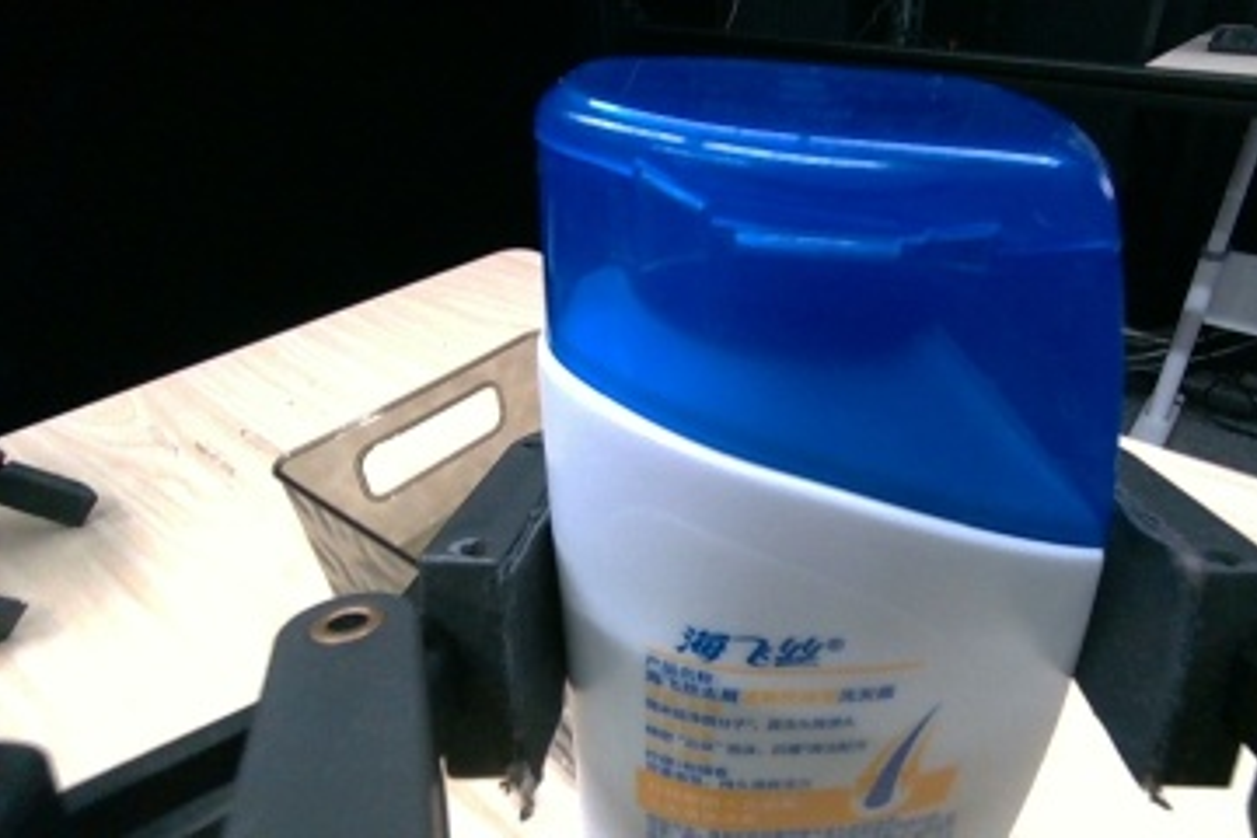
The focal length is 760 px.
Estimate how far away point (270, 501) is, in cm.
42.0
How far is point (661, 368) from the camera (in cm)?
6.3
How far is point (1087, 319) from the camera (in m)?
0.063
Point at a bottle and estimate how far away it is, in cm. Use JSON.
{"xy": [832, 357], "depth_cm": 6.0}
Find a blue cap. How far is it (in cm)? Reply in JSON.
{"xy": [832, 242], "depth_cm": 5.6}
